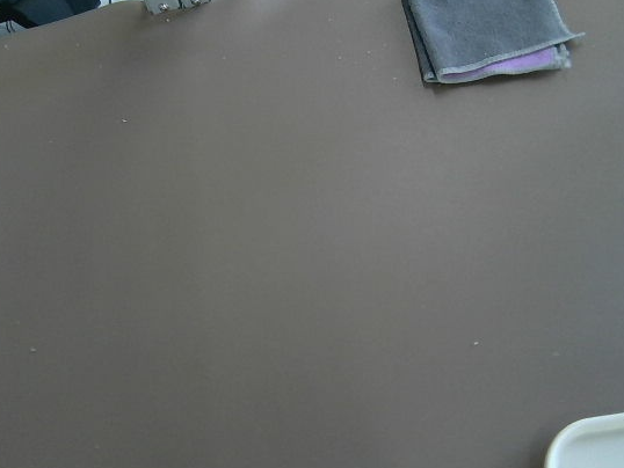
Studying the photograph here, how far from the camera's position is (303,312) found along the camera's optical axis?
398mm

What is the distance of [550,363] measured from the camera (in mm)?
363

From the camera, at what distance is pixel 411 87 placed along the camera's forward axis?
0.47m

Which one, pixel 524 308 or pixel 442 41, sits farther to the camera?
pixel 442 41

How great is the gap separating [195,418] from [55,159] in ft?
0.91

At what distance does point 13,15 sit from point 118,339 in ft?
1.35

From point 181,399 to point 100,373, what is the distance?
0.07 m

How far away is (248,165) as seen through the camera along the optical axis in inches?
18.15

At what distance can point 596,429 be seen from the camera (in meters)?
0.34

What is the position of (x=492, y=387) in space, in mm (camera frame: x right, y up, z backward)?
(120, -103, -361)

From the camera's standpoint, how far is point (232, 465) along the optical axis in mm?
359

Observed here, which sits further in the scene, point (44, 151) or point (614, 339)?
point (44, 151)

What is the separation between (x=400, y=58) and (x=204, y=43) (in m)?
0.19

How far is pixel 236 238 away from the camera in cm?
43.2

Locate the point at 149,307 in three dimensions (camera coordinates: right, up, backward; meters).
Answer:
(-0.127, -0.057, -0.415)

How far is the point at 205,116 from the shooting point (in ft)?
1.60

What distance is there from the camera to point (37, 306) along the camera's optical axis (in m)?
0.43

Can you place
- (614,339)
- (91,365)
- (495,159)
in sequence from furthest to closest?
(495,159) → (91,365) → (614,339)

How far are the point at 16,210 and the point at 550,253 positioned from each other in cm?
44.4

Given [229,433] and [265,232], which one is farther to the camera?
[265,232]

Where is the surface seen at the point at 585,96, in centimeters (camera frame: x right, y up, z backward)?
(22.6, 11.4, -45.0)

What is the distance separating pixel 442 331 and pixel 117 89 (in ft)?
1.23

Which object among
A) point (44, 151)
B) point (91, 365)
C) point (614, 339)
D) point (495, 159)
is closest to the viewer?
point (614, 339)
